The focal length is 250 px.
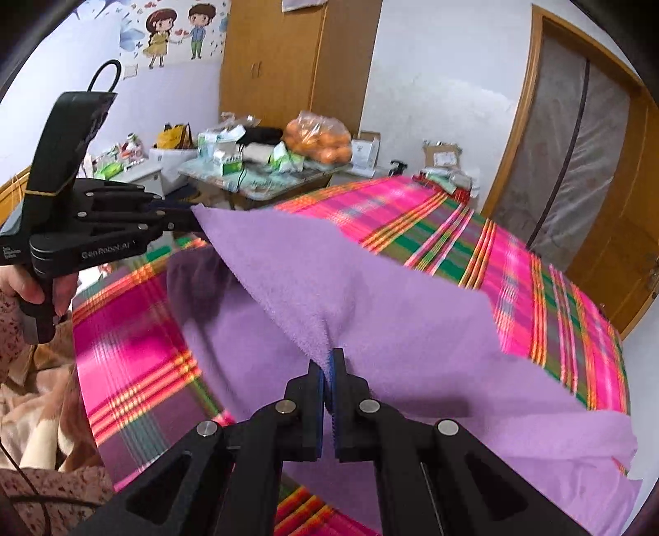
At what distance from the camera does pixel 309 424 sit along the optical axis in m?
0.073

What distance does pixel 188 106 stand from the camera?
3.745ft

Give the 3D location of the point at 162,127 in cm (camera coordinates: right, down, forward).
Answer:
(-103.7, -102.4, 109.3)

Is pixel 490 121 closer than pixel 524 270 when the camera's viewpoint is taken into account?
No

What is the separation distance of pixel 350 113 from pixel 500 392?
1.640m

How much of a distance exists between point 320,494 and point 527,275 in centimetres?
46.7

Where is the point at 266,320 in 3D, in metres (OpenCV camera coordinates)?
(-0.052, 0.026, 0.212)

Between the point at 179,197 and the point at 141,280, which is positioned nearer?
the point at 141,280

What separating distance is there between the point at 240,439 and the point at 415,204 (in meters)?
0.508

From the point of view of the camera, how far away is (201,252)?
248 mm

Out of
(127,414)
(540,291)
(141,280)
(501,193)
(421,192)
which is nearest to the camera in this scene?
(127,414)

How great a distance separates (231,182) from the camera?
74.5 centimetres

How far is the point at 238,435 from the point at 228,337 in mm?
143

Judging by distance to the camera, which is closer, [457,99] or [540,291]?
[540,291]

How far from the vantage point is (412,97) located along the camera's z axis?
114.9 centimetres

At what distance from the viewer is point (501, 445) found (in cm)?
13.4

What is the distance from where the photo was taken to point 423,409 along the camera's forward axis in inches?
6.26

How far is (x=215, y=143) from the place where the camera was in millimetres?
752

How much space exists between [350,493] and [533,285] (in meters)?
0.434

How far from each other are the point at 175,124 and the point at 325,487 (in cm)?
185.6

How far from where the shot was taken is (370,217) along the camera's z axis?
1.292 ft

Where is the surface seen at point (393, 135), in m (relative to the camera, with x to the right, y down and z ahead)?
(0.433, -1.000, 1.377)

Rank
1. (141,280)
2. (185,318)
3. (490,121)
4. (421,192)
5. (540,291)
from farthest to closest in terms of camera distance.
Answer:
1. (490,121)
2. (421,192)
3. (540,291)
4. (141,280)
5. (185,318)
